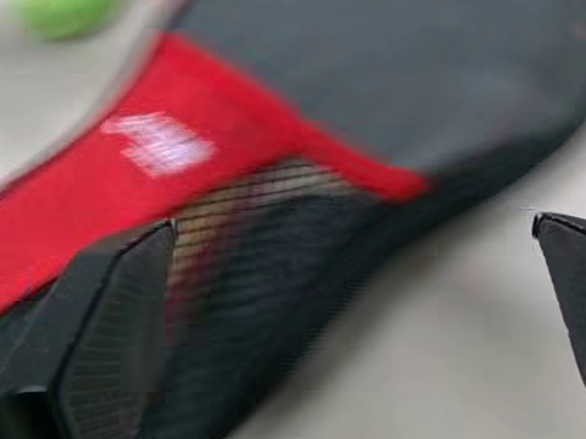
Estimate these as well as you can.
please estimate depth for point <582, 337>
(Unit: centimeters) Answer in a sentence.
Point <582, 337> sits 9.0 cm from the camera.
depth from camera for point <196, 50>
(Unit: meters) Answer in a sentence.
Point <196, 50> sits 0.209 m from the camera.
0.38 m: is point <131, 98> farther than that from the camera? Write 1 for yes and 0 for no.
0
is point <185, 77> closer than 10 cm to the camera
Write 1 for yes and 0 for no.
0
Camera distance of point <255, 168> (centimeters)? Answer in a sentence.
Along the camera's viewing axis, point <255, 168> is 17.5 cm out.
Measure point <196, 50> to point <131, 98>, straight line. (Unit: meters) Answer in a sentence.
The estimated distance from point <131, 98> to point <196, 50> is 0.031 m.
